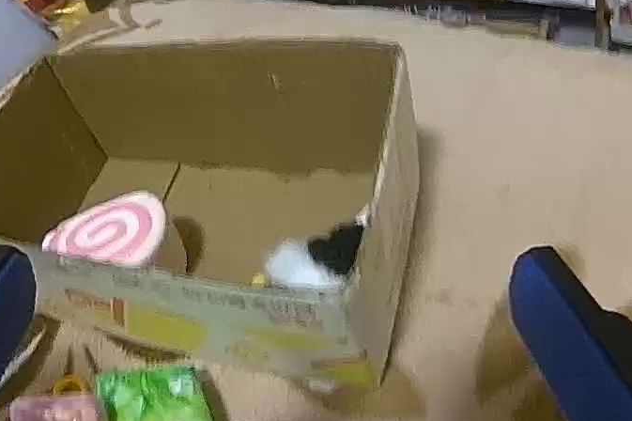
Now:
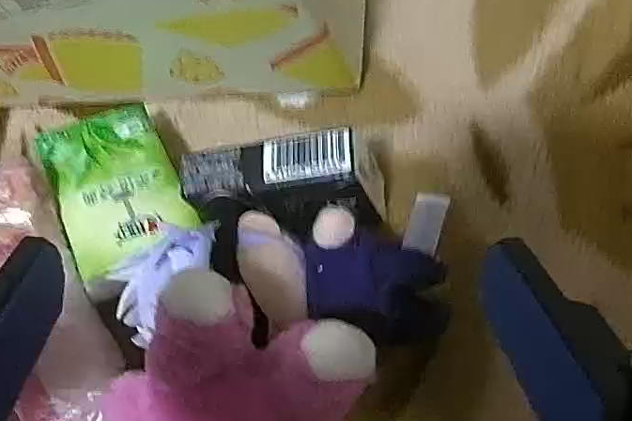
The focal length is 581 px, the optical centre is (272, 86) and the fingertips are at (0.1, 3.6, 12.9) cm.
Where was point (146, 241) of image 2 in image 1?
out of view
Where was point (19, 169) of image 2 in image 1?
[88, 406]
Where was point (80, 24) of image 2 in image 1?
[160, 305]
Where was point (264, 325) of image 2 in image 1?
out of view
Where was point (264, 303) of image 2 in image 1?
out of view
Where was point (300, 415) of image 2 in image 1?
out of view
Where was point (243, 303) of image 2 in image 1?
out of view
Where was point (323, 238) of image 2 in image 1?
out of view
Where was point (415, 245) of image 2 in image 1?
out of view
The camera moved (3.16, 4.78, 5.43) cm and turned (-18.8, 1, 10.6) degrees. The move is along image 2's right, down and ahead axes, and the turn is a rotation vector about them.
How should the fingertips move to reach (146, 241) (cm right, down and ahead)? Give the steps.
Same point in image 1: out of view, so can't triangulate
Estimated depth ≈ 21.3 cm
Right of the camera ≈ -4.8 cm
Down from the camera ≈ 5.9 cm
From the fingertips = (right, down, depth) − fingertips = (-4.8, 5.9, 21.3) − (0.1, 3.6, 12.9) = (-4.9, 2.3, 8.4) cm
Between the fingers? no
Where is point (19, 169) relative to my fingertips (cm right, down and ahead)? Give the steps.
Same point in image 1: (88, 406)
Lens distortion: large, but it mostly cancels out here
Without the rotation = (88, 406) rotated by (18.8, -1, -10.6) degrees = (138, 216)
Shift in x = 138 − 19 = 119 px
Pixels from centre = 138 − 272 = -134 px
Depth = (focal length × move right − pixels from centre × move ahead) ÷ shift = (581 × 3.16 − (-134) × 5.43) ÷ 119 = (1835.96 − (-727.62)) ÷ 119 = 2563.58 ÷ 119 = 21.5 cm
Right of the camera ≈ -10.2 cm
Down from the camera ≈ 3.4 cm
From the fingertips = (right, down, depth) − fingertips = (-10.2, 3.4, 21.5) − (0.1, 3.6, 12.9) = (-10.3, -0.2, 8.6) cm
Between the fingers? no
